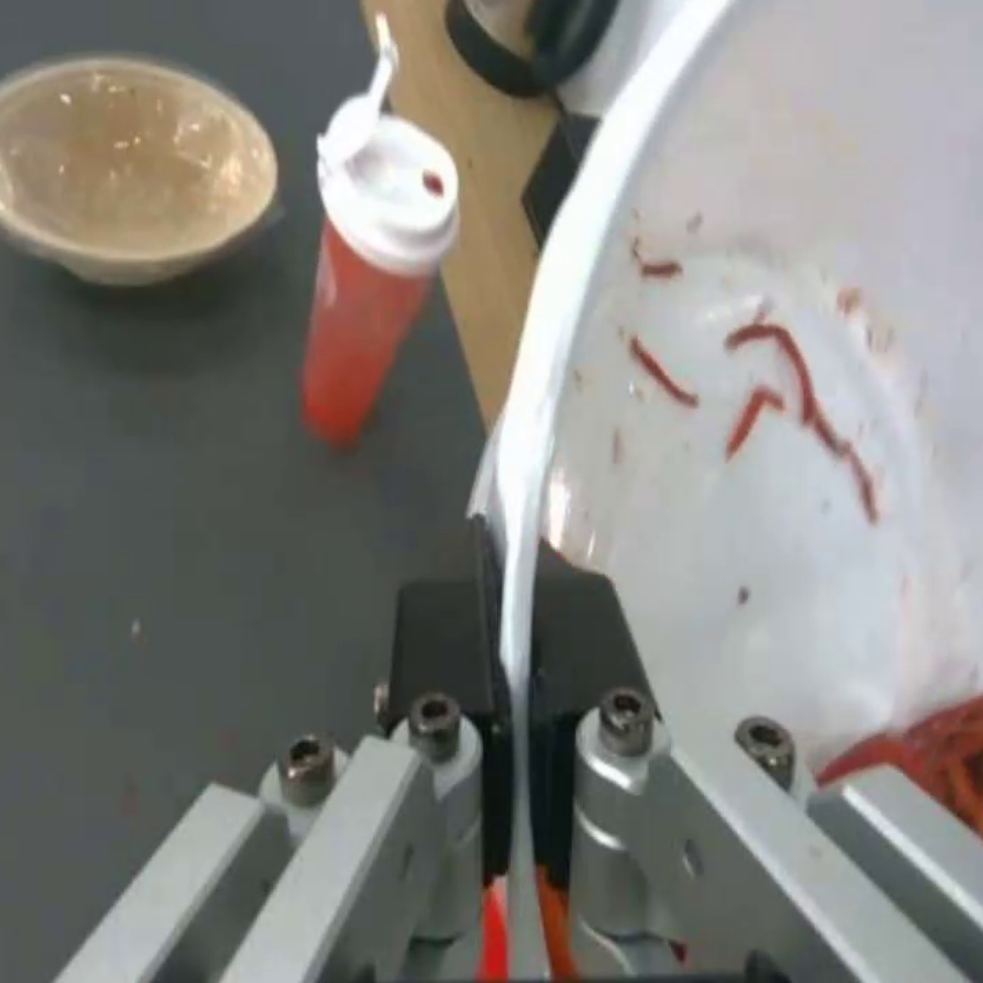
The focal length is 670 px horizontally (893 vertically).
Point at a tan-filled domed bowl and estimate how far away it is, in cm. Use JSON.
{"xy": [119, 167], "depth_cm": 53.5}
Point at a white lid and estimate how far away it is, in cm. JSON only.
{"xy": [391, 198], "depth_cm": 40.1}
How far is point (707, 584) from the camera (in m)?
0.202
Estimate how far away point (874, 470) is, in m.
0.216
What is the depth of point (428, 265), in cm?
41.6
